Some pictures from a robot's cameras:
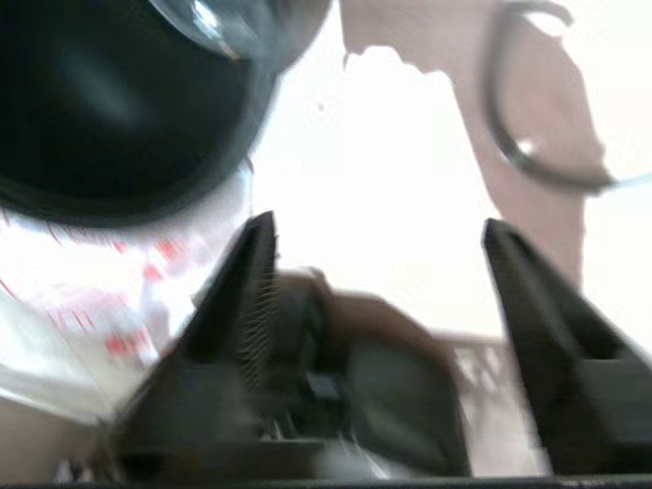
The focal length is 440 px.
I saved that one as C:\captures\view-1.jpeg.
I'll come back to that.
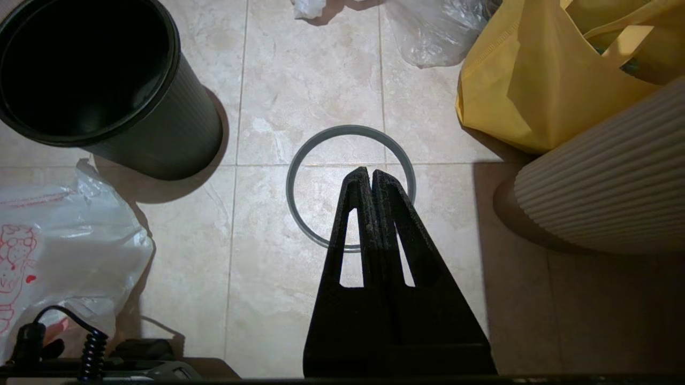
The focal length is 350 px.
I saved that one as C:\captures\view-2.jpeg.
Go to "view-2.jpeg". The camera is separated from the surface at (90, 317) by 54 cm.
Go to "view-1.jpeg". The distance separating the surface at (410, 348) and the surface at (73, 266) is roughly 49 cm.
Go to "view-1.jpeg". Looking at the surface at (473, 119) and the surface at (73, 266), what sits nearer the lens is the surface at (473, 119).
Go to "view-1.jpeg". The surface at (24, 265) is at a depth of 56 cm.
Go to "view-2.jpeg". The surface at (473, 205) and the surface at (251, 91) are 51 cm apart.
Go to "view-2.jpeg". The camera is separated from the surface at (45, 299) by 53 cm.
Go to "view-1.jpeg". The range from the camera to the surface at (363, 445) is 43 cm.
